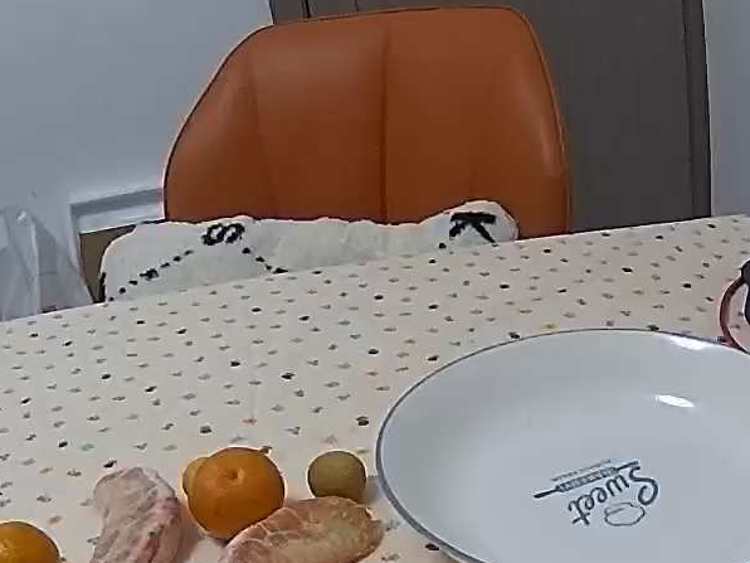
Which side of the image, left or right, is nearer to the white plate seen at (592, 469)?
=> Right.
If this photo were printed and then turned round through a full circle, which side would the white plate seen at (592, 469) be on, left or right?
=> Right.
